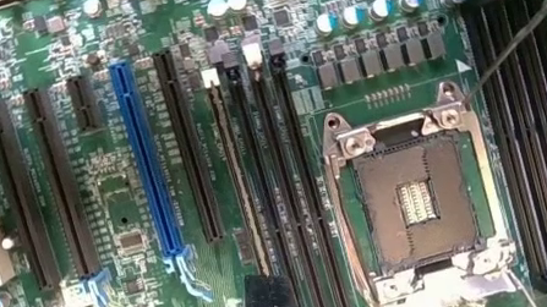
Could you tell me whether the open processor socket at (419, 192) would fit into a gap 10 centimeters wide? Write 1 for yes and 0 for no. 1
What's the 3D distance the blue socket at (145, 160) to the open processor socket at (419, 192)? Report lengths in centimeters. 12.8 centimeters
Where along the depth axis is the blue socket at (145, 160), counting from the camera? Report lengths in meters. 0.215 meters
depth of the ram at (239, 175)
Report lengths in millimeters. 221 millimeters
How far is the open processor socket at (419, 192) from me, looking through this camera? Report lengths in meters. 0.225 meters
